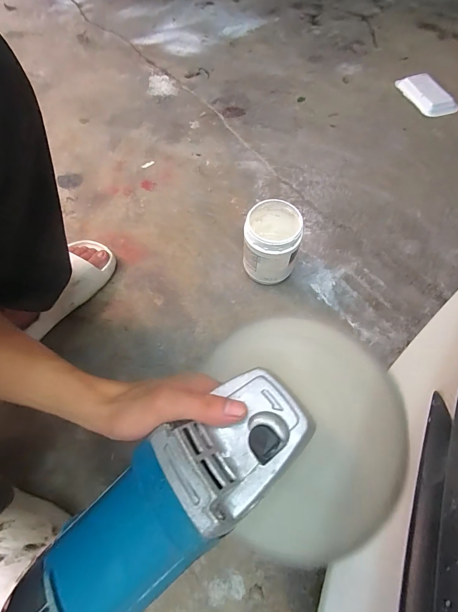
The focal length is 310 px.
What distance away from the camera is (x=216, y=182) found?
720 mm

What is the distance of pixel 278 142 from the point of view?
0.76 m

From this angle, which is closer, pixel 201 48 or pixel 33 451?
pixel 33 451

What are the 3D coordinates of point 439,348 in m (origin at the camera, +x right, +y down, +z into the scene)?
(0.198, 0.039, 0.285)

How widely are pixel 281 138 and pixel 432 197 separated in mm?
392

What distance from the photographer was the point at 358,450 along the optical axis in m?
0.29

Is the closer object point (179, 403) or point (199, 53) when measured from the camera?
point (179, 403)

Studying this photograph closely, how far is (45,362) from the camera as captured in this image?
27.0 centimetres

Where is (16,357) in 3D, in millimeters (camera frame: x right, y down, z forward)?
(-178, 42, 270)

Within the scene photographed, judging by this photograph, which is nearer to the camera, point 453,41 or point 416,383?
point 416,383

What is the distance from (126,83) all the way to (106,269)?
58.9cm

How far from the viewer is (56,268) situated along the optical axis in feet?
1.51

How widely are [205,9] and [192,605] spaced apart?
1.45 metres

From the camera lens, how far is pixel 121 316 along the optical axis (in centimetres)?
59.7

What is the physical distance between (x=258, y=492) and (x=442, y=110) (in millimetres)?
1068

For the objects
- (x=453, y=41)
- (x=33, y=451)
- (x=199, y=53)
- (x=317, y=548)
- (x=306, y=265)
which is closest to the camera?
(x=317, y=548)

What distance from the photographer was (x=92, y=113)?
82.1 centimetres

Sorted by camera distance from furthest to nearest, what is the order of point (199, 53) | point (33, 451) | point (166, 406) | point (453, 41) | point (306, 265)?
point (453, 41)
point (199, 53)
point (306, 265)
point (33, 451)
point (166, 406)

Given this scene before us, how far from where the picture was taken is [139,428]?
23.8 centimetres

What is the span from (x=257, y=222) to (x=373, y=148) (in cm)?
46.7

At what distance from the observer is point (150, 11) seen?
3.224ft

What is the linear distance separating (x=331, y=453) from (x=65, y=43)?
122.7 centimetres

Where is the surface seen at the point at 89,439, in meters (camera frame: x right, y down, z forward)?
(-0.221, 0.211, 0.515)
